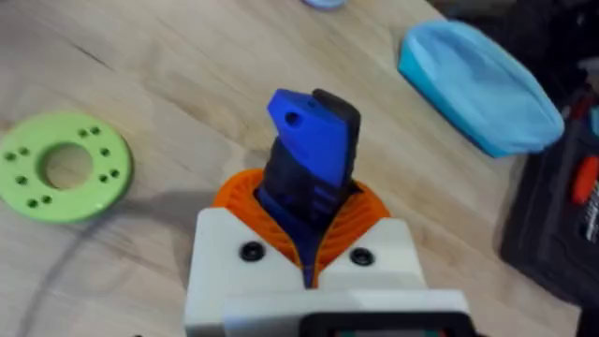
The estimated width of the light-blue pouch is 10.2 centimetres.
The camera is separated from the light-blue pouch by 40.5 centimetres.
